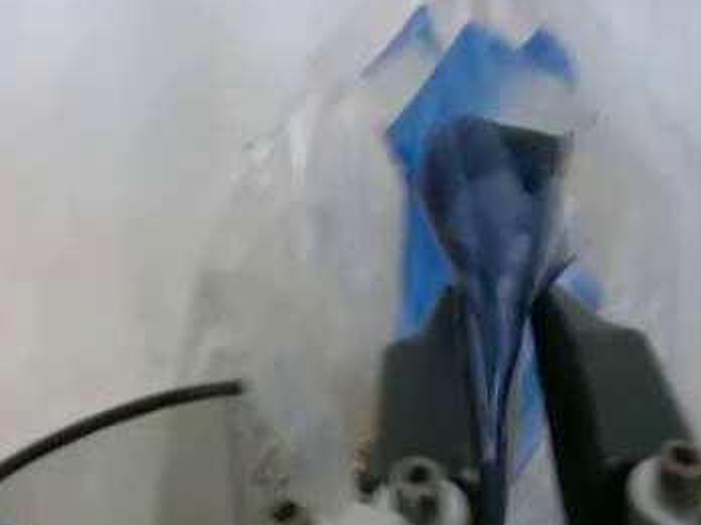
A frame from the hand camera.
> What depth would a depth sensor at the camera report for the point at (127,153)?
721 millimetres
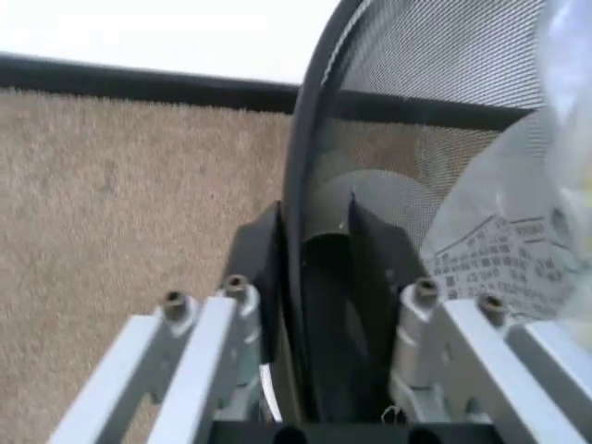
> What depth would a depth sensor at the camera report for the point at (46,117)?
446 millimetres
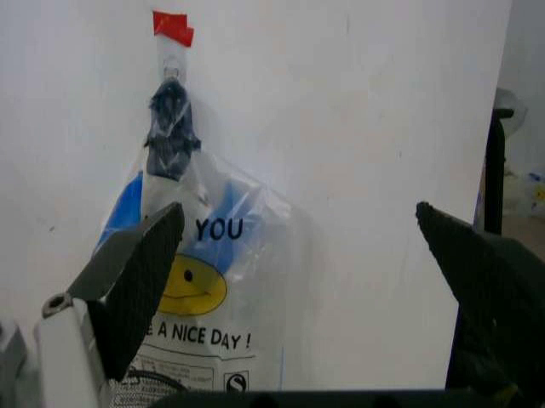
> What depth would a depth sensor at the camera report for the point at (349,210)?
496 millimetres
